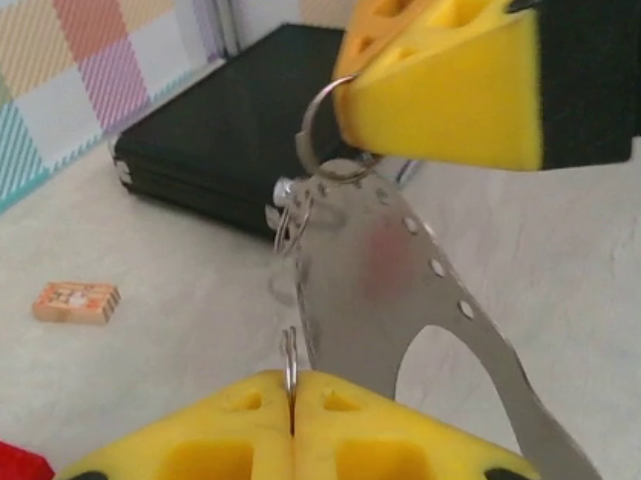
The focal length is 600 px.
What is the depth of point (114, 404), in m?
0.392
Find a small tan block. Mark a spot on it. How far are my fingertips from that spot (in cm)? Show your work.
Where the fingertips would meet: pixel (292, 407), depth ≈ 9.3 cm
Small tan block: pixel (66, 301), depth ≈ 45.7 cm
Ahead = object depth − fingertip depth = 45.7 − 9.3 = 36.4 cm
Right of the fingertips ≈ -16.9 cm
Down from the fingertips ≈ 5.7 cm
Distance = √(ahead² + right² + down²) = √(36.4² + (-16.9)² + 5.7²) = 40.5 cm
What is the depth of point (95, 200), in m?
0.592
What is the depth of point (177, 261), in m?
0.499
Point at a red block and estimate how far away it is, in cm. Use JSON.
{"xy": [0, 477], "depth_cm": 33.7}
